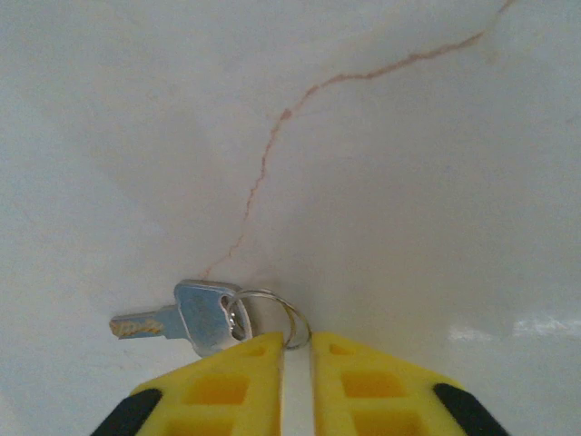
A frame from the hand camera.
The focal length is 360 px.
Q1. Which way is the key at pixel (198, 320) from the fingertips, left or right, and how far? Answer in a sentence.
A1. The lateral offset of the key at pixel (198, 320) from the gripper fingertips is 2.8 centimeters left.

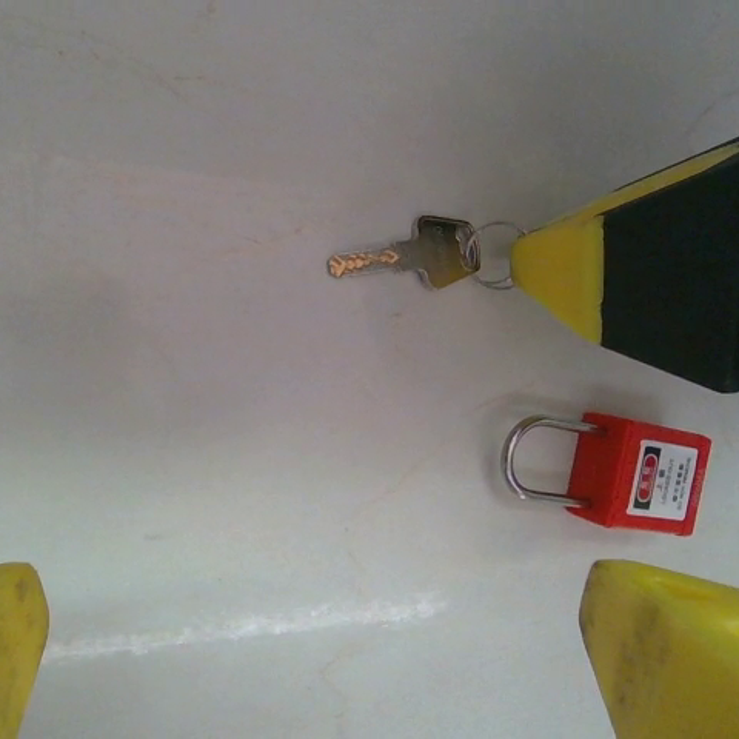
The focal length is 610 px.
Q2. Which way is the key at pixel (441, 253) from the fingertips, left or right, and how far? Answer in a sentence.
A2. The lateral offset of the key at pixel (441, 253) from the gripper fingertips is 4.3 centimeters right.

